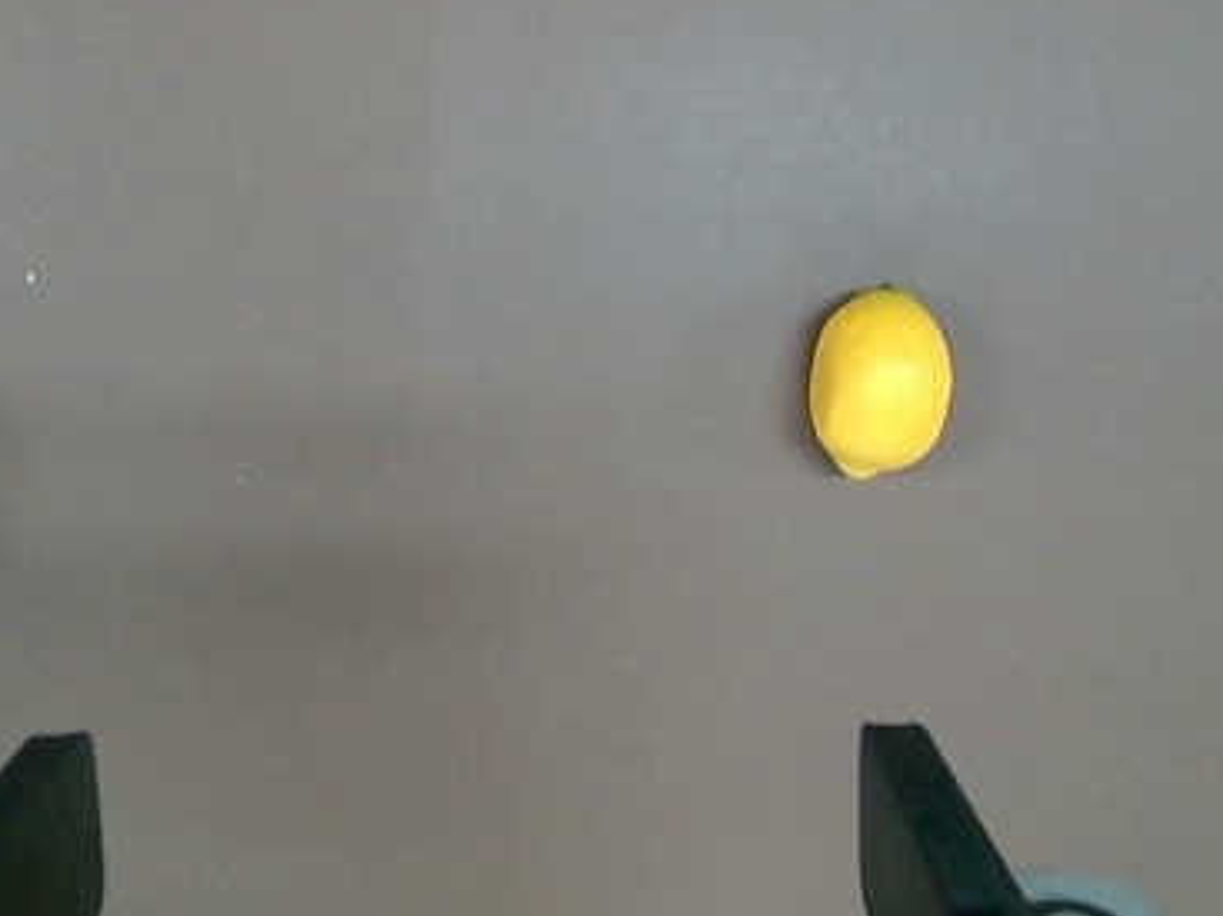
If this photo were flipped horizontally, which side would the lemon be on, left or right? Answer: Left
On which side should I place a label so it sits over the lemon, left or right? Answer: Right
